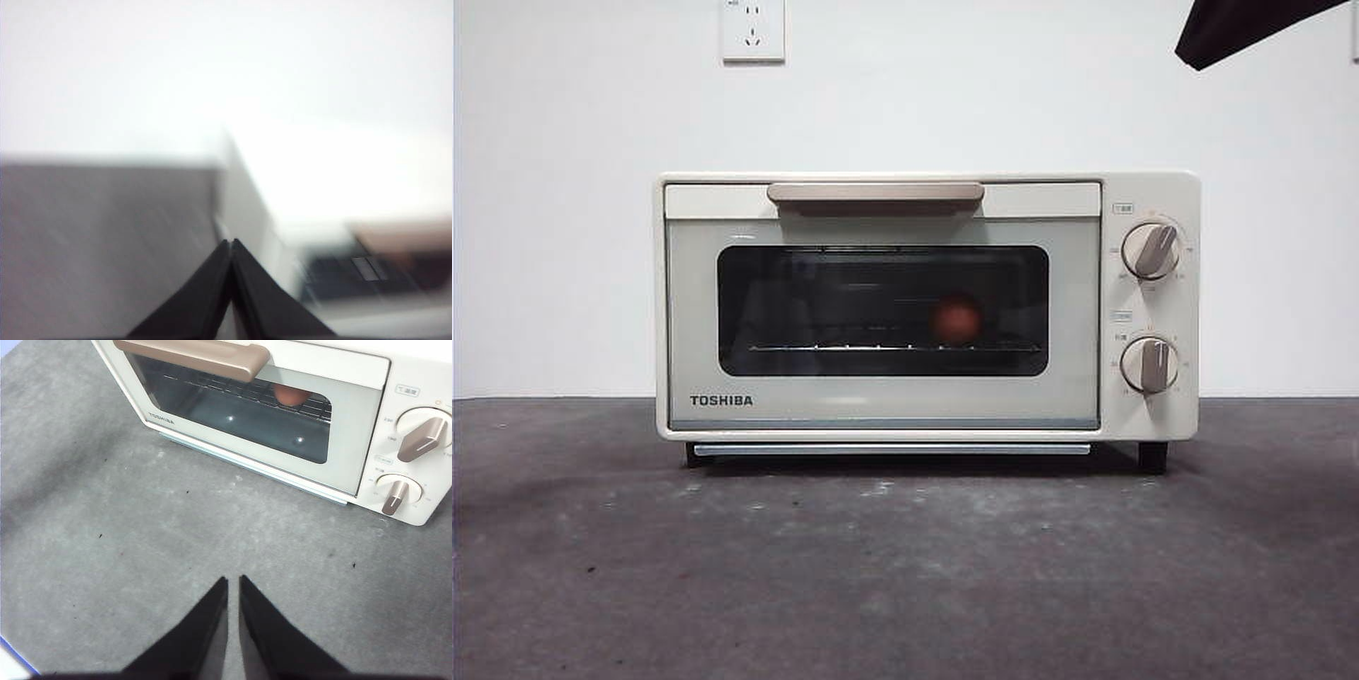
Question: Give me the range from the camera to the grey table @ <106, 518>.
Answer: 0.416 metres

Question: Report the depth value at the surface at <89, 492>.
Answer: 0.443 metres

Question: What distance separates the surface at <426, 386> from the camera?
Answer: 0.184 metres

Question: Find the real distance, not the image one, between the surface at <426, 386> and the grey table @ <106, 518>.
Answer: 0.370 metres

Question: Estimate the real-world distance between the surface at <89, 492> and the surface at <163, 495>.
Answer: 0.112 metres

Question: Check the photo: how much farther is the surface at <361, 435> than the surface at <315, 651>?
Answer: 0.175 metres

